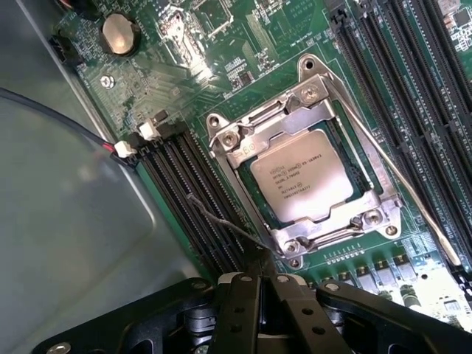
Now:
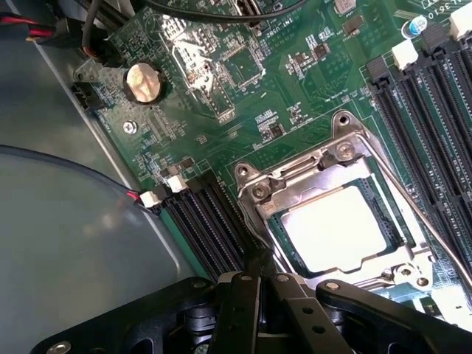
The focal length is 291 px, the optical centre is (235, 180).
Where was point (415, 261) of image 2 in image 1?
[383, 208]
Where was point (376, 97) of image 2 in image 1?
[339, 39]
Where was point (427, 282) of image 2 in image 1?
[396, 230]
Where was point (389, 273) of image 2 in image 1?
[358, 222]
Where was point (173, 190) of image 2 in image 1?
[145, 138]
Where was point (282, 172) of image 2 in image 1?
[250, 118]
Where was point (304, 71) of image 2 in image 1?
[270, 16]
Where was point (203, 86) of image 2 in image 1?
[175, 36]
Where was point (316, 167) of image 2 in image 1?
[282, 111]
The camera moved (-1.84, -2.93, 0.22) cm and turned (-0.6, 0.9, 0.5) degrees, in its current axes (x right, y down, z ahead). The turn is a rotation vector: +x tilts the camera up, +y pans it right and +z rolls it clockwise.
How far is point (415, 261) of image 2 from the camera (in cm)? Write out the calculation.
In image 1: (383, 208)
Lens distortion: small
With the camera's turn undone = (383, 208) rotated by (0.6, -0.9, -0.5) degrees = (377, 203)
Parallax in y = 203 - 261 = -58 px
Pixels from centre = 203 - 180 = 23 px
Depth = (focal length * move down - pixels from centre * move ahead) / parallax = (291 * (-2.93) - 23 * 0.22) / (-58) = (-852.63 - 5.06) / (-58) = -857.69 / (-58) = 14.8 cm
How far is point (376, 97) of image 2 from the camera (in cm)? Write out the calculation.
In image 1: (339, 39)
Lens distortion: small
With the camera's turn undone = (339, 39) rotated by (0.6, -0.9, -0.5) degrees = (333, 35)
Parallax in y = 35 - 97 = -62 px
Pixels from centre = 35 - 180 = -145 px
Depth = (focal length * move down - pixels from centre * move ahead) / parallax = (291 * (-2.93) - (-145) * 0.22) / (-62) = (-852.63 - (-31.9)) / (-62) = -820.73 / (-62) = 13.2 cm
